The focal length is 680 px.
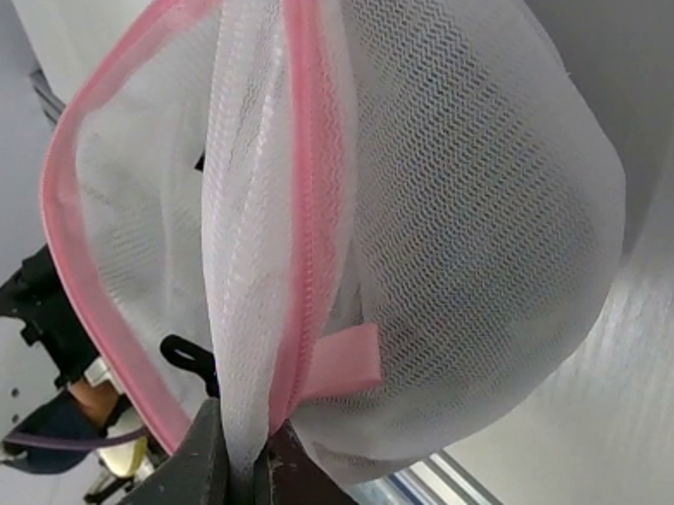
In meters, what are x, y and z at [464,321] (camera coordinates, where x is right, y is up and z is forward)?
(0.023, -0.013, 0.128)

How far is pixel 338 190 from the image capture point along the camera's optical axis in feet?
0.34

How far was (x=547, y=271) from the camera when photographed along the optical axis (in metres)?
0.13

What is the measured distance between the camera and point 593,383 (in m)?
0.20

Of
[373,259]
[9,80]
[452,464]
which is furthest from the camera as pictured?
[9,80]

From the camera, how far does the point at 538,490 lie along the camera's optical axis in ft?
0.86

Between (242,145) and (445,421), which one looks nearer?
(242,145)

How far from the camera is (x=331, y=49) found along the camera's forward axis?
0.349ft

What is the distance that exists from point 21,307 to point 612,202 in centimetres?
42.2

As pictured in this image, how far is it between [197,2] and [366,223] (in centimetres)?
7.3

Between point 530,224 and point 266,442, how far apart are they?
0.196ft

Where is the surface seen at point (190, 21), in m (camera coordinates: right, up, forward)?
(-0.035, 0.054, 0.162)

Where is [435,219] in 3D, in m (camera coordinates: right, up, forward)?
(0.017, 0.005, 0.122)

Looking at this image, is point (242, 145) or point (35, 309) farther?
point (35, 309)

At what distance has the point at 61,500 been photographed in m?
2.88

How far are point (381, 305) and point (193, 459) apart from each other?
0.05 metres

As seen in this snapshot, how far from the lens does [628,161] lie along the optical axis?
6.09 inches

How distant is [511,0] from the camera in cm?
12.0

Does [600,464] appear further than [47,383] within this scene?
No

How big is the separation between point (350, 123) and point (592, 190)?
48 millimetres

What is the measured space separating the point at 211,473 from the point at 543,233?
0.07 meters

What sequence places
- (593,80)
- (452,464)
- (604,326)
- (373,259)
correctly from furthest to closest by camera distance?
(452,464) → (604,326) → (593,80) → (373,259)

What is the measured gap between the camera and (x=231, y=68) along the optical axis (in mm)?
114
